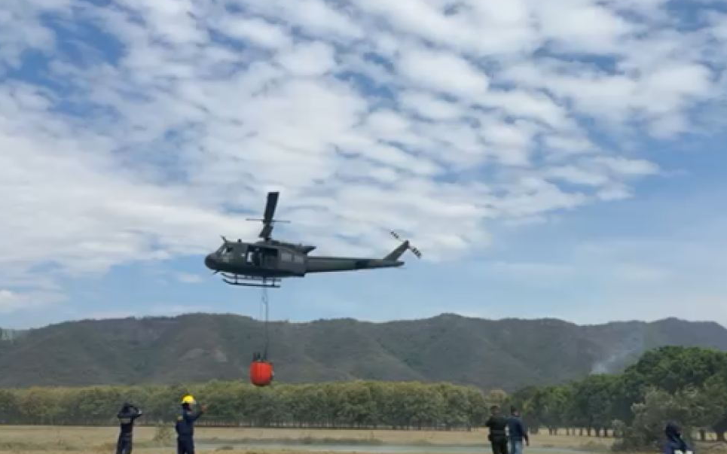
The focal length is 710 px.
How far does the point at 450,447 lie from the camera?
70749 millimetres

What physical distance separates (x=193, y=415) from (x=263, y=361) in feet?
29.1

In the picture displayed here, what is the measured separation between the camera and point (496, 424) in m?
28.3

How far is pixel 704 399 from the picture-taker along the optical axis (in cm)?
5908

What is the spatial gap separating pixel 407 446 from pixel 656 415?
28.6 m

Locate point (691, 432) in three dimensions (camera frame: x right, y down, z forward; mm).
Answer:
(27740, 17466, 61951)

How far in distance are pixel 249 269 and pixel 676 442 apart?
22.5m

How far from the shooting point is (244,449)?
3766 centimetres

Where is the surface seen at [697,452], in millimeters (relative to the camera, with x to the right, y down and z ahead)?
(20412, 13865, 44775)

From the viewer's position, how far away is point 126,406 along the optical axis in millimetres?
25960

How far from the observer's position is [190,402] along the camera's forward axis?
904 inches

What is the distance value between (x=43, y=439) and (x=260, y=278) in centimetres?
5283

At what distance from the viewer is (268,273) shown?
34551 millimetres

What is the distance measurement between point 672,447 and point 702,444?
4630 centimetres

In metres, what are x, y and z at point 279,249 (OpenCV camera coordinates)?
(-4.09, 1.11, 34.22)

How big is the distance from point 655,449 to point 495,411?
993 inches

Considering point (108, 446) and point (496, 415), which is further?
point (108, 446)

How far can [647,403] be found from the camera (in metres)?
57.1

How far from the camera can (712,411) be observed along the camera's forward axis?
203ft
